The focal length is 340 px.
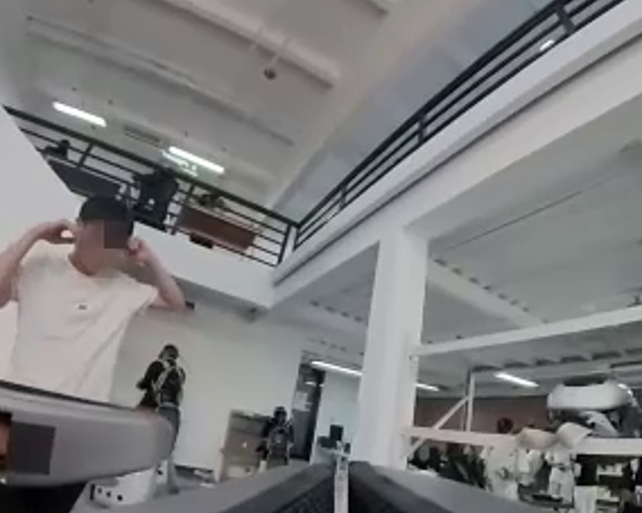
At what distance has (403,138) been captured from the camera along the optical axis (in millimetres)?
3065

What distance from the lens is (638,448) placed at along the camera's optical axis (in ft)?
2.121

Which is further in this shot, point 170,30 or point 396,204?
point 170,30

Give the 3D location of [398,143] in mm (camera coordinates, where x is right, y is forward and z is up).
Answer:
(726, 3151, 1081)

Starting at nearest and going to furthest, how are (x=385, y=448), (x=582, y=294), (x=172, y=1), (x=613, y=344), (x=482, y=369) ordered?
1. (x=613, y=344)
2. (x=385, y=448)
3. (x=482, y=369)
4. (x=582, y=294)
5. (x=172, y=1)

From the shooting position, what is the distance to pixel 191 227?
13.732ft

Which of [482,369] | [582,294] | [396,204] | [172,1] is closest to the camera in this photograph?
[482,369]

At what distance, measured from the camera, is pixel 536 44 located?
5.937ft

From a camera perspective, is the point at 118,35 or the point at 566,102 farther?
the point at 118,35

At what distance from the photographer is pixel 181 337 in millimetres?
4459

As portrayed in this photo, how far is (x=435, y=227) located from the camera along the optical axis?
6.567ft

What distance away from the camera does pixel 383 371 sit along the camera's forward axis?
172.4 centimetres

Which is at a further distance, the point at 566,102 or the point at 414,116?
the point at 414,116

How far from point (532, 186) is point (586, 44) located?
700mm

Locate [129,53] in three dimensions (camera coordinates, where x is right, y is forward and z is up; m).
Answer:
(-3.248, 5.122, 3.520)

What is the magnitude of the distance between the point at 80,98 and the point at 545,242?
8.061 meters

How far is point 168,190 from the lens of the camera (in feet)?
13.987

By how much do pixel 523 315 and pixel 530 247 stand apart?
1.278m

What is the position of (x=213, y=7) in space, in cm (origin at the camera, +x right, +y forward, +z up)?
(-159.3, 447.0, 368.2)

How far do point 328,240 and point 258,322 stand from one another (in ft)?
8.565

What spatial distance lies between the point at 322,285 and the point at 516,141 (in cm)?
217.5

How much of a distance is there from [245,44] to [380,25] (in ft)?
6.806

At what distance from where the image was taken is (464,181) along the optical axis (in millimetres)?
1710
